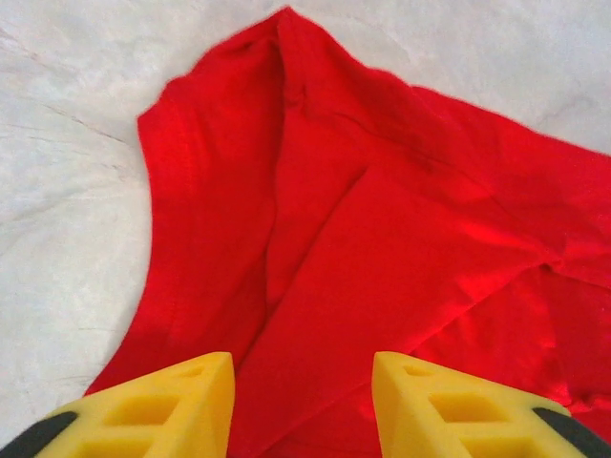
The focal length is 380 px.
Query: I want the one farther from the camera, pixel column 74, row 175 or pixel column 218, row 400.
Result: I think pixel column 74, row 175.
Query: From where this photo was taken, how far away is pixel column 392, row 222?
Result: Somewhere near 8.7 inches.
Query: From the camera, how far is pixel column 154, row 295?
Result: About 7.1 inches from the camera.
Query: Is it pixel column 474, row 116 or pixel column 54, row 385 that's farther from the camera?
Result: Pixel column 474, row 116 sits farther back.
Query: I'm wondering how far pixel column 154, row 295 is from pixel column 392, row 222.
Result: About 5.3 inches apart.
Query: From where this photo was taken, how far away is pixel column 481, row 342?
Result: 8.8 inches.
